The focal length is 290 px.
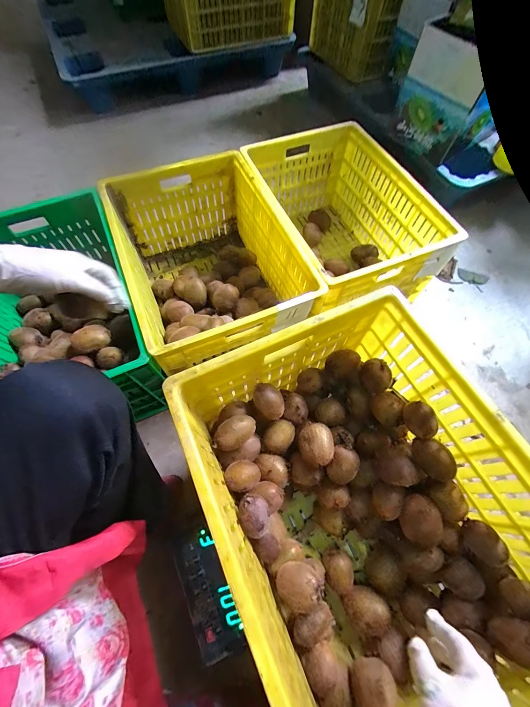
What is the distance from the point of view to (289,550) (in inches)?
17.49

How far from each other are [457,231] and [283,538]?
0.707 meters

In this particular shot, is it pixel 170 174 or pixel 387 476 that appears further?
pixel 170 174

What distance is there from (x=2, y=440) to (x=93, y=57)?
173.8cm

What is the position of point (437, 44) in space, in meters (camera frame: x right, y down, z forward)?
(0.478, -0.859, 0.802)

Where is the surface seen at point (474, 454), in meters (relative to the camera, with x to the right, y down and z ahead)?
(0.281, 0.136, 0.388)

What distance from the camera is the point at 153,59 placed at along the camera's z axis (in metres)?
1.283

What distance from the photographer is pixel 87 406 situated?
12.05 inches

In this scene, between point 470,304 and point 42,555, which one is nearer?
point 42,555

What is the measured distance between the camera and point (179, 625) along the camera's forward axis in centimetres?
54.2

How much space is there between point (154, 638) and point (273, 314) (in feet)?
2.079

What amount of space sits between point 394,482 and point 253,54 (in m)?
2.388

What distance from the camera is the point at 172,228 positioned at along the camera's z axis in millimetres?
837

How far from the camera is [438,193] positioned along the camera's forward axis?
98.6 cm

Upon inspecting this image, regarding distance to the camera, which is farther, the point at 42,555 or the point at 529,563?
the point at 529,563

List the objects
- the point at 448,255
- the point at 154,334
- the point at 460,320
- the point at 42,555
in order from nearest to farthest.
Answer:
the point at 42,555 < the point at 154,334 < the point at 448,255 < the point at 460,320

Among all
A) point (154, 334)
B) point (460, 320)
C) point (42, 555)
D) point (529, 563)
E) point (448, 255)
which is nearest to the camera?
point (42, 555)

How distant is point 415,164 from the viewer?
100.1 cm

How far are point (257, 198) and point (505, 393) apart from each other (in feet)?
2.662

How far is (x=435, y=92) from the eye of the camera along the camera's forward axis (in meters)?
0.838

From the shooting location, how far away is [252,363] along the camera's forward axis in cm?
40.0

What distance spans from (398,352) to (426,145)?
0.884 meters

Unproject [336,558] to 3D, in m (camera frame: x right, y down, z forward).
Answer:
(0.112, 0.318, 0.448)
